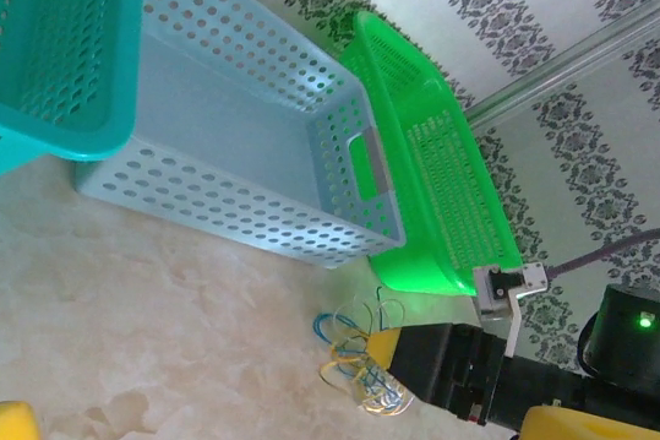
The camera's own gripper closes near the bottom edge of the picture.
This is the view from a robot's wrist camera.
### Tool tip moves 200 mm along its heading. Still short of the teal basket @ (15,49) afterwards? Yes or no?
yes

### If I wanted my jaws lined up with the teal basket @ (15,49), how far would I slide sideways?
left by 178 mm

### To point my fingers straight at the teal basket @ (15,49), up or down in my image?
up

